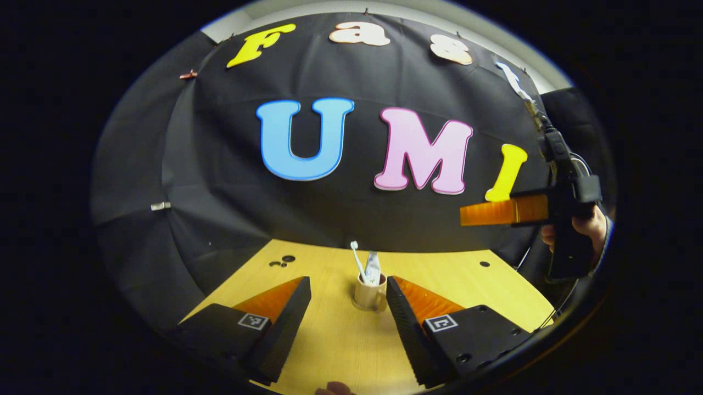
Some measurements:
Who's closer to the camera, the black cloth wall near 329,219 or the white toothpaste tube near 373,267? The white toothpaste tube
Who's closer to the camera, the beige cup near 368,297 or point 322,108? The beige cup near 368,297
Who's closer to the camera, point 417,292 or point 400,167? Point 417,292
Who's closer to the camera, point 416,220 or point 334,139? Point 334,139
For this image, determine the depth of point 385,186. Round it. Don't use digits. Twenty-three inches
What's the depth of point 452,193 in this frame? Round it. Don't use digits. Twenty-three inches
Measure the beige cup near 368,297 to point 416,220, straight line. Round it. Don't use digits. Fifteen inches
